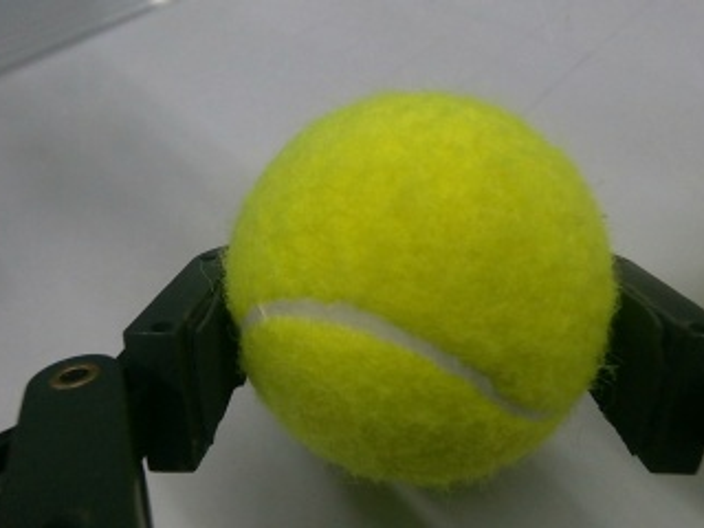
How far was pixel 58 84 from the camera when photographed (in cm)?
21.9

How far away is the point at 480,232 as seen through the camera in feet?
0.162

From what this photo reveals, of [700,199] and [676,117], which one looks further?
[676,117]

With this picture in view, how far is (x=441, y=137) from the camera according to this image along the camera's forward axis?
0.055 meters

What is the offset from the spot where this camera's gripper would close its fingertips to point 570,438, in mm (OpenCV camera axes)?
(40, 35, -1)

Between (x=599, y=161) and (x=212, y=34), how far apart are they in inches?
7.43

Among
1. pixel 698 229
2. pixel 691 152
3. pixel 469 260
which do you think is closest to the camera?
pixel 469 260

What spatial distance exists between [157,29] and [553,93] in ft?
0.637

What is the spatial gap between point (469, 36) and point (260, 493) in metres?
0.209

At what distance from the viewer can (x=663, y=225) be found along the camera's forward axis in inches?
5.79

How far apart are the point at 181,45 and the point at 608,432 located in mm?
239

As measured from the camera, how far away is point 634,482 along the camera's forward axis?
105mm

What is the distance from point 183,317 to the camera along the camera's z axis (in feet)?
0.220

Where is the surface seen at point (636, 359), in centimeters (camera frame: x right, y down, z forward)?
(4.3, 1.4, 7.1)

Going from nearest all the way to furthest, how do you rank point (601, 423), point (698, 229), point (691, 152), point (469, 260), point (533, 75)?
point (469, 260)
point (601, 423)
point (698, 229)
point (691, 152)
point (533, 75)

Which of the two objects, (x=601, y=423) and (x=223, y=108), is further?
(x=223, y=108)

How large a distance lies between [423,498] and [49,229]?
14.7 centimetres

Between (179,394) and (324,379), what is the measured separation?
0.023 m

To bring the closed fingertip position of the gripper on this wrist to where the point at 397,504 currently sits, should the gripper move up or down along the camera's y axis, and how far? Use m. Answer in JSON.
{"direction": "down", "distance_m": 0.047}

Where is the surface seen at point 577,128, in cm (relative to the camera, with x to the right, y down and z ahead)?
(8.5, -5.1, 17.7)

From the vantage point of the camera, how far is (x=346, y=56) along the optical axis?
0.218 meters

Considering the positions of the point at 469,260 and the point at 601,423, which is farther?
the point at 601,423

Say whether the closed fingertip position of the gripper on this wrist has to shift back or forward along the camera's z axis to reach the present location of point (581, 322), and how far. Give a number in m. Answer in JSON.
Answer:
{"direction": "back", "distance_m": 0.056}

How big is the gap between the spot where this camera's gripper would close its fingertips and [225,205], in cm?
8.2

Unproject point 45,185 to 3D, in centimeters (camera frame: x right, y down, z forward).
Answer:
(-11.3, -2.9, 17.8)

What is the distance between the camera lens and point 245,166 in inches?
6.99

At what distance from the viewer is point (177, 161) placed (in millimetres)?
182
